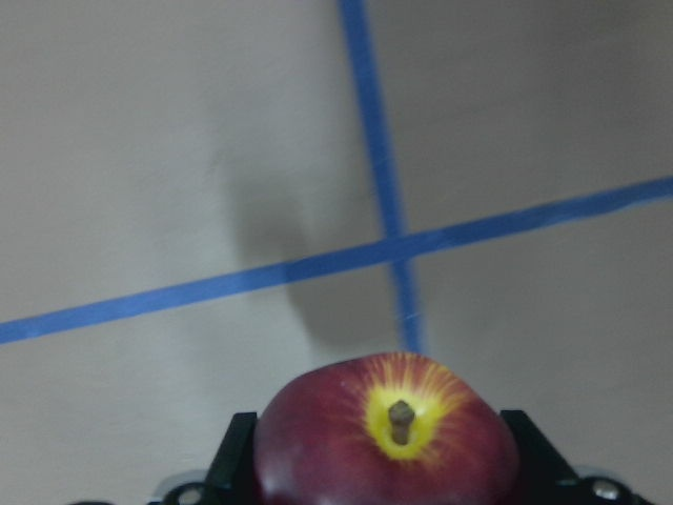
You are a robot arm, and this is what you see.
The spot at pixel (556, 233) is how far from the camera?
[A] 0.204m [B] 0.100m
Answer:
[A] 0.204m
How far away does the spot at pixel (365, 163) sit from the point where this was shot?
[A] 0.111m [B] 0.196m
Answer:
[B] 0.196m
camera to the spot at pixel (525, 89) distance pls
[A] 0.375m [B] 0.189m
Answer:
[B] 0.189m
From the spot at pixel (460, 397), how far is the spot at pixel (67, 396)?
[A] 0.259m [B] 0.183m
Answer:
[B] 0.183m
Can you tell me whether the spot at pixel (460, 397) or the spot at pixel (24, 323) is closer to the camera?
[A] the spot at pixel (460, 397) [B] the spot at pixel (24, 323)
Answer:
[A] the spot at pixel (460, 397)
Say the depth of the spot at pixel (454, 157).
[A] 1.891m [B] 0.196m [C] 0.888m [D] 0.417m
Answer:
[B] 0.196m
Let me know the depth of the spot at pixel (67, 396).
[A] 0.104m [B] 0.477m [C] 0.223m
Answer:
[C] 0.223m
